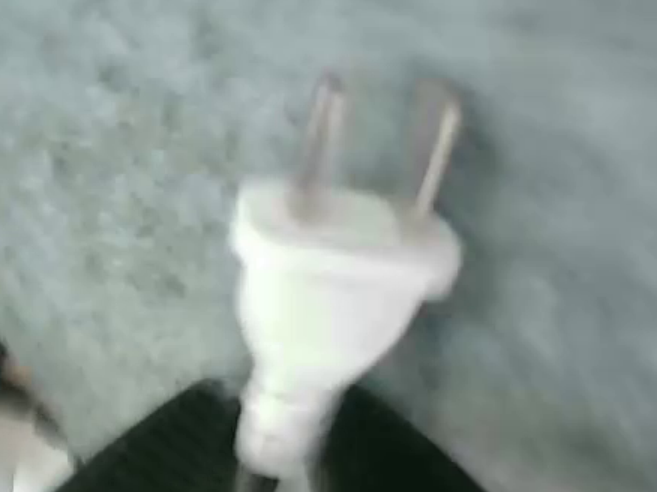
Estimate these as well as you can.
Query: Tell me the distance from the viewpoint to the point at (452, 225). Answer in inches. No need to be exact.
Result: About 3 in.
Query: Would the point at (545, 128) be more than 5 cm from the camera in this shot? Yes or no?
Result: Yes.
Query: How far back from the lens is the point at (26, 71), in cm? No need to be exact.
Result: About 11 cm.
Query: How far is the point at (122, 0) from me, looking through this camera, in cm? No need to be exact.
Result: About 9 cm.
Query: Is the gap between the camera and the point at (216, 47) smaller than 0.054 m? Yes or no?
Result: No.
